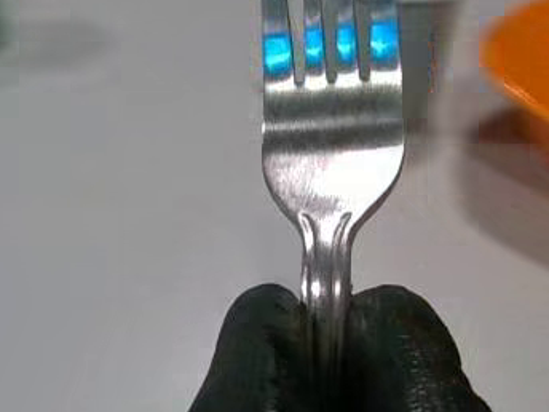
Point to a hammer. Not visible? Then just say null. null
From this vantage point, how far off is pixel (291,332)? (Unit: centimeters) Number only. 8.1
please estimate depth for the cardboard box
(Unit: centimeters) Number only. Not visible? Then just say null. null
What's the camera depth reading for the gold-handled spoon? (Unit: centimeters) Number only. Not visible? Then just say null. null
